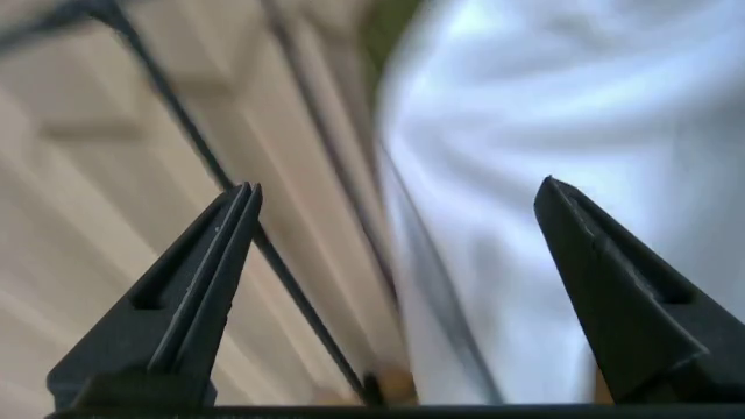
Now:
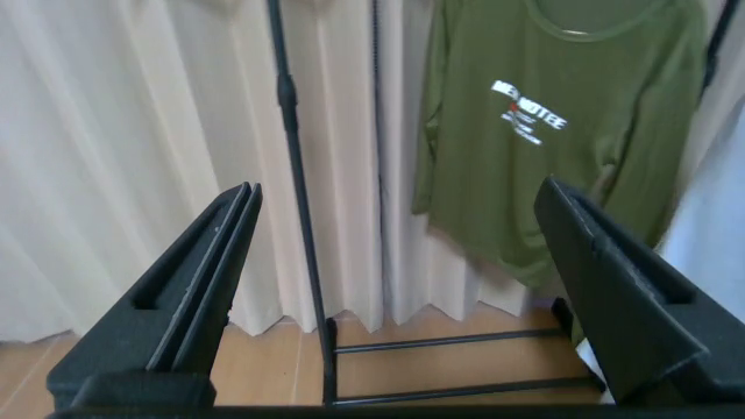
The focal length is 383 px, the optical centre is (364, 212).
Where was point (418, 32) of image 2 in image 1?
[349, 71]
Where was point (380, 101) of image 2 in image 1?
[337, 155]
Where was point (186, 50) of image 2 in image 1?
[110, 187]
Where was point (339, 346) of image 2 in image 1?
[386, 394]
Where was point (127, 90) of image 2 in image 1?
[61, 247]
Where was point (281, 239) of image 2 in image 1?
[287, 320]
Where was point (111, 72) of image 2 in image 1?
[35, 238]
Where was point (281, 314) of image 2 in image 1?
[315, 386]
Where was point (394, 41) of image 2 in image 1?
[328, 92]
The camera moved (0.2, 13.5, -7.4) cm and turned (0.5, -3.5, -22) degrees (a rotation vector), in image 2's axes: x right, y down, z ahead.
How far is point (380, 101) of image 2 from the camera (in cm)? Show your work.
Same point in image 1: (337, 155)
Lens distortion: small
Corrected for the turn = (337, 155) rotated by (-0.5, 3.5, 22) degrees = (383, 157)
Disparity in y = 157 - 101 = 56 px
Pixels from centre = 157 - 212 = -55 px
Depth = (focal length × move down - pixels from centre × move ahead) / disparity = (383 × 13.5 - (-55) × (-7.4)) / 56 = (5170.5 - 407) / 56 = 4763.5 / 56 = 85.1 cm
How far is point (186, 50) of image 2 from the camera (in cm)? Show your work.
Same point in image 1: (110, 187)
Lens distortion: small
Corrected for the turn = (110, 187) rotated by (-0.5, 3.5, 22) degrees = (168, 106)
Disparity in y = 106 - 50 = 56 px
Pixels from centre = 106 - 212 = -106 px
Depth = (focal length × move down - pixels from centre × move ahead) / disparity = (383 × 13.5 - (-106) × (-7.4)) / 56 = (5170.5 - 784.4) / 56 = 4386.1 / 56 = 78.3 cm
